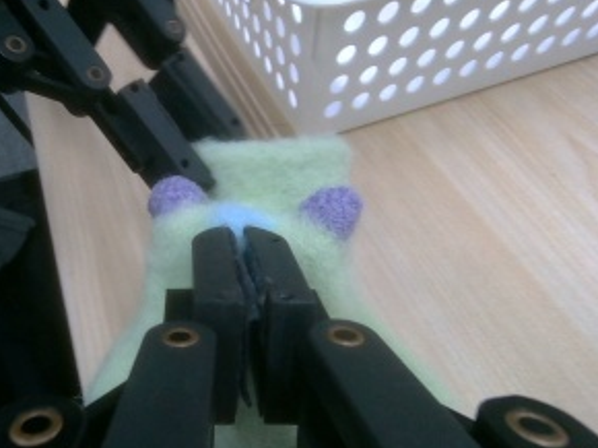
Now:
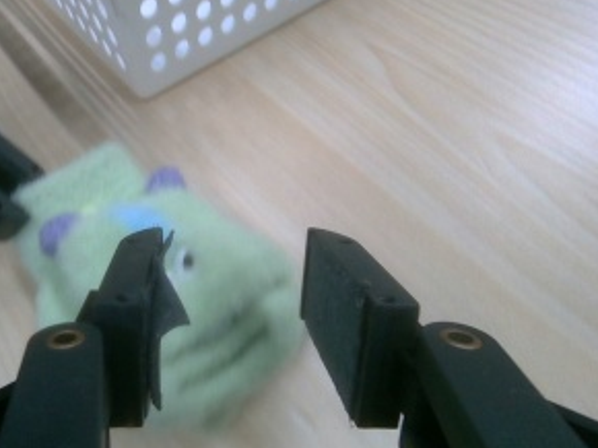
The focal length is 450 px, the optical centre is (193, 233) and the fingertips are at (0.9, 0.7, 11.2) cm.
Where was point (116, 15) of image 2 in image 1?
[311, 55]
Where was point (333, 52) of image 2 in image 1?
[522, 137]
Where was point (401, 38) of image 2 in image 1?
out of view
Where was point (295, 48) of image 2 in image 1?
[479, 123]
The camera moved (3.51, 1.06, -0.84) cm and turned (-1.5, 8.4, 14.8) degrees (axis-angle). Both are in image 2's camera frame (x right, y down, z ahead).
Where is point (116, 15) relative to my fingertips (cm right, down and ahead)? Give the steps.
In image 1: (311, 55)
Lens distortion: small
With the camera's turn undone = (311, 55) rotated by (1.5, -8.4, -14.8) degrees = (194, 29)
Disparity in x = 194 - 116 = 78 px
Pixels from centre = 194 - 193 = 1 px
Depth = (focal length × move right - pixels from centre × move ahead) / disparity = (450 × 3.51 - 1 × (-0.84)) / 78 = (1579.5 - (-0.84)) / 78 = 1580.34 / 78 = 20.3 cm
Right of the camera = (x - centre x) × depth / focal length = (116 - 193) × 20.3 / 450 = -3.5 cm
Down from the camera = (y - centre y) × depth / focal length = (15 - 233) × 20.3 / 450 = -9.8 cm
Offset = (right, down, depth) - fingertips = (-3.5, -9.8, 20.3) - (0.9, 0.7, 11.2) = (-4.4, -10.5, 9.1) cm
Between the fingers? no
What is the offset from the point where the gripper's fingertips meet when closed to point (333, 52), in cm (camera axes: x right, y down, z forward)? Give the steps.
In image 1: (522, 137)
Lens distortion: small
With the camera's turn undone = (522, 137) rotated by (1.5, -8.4, -14.8) degrees = (400, 66)
Disparity in x = 400 - 333 = 67 px
Pixels from centre = 400 - 193 = 207 px
Depth = (focal length × move right - pixels from centre × move ahead) / disparity = (450 × 3.51 - 207 × (-0.84)) / 67 = (1579.5 - (-173.88)) / 67 = 1753.38 / 67 = 26.2 cm
Right of the camera = (x - centre x) × depth / focal length = (333 - 193) × 26.2 / 450 = 8.2 cm
Down from the camera = (y - centre y) × depth / focal length = (52 - 233) × 26.2 / 450 = -10.5 cm
Offset = (right, down, depth) - fingertips = (8.2, -10.5, 26.2) - (0.9, 0.7, 11.2) = (7.3, -11.2, 15.0) cm
Between the fingers? no
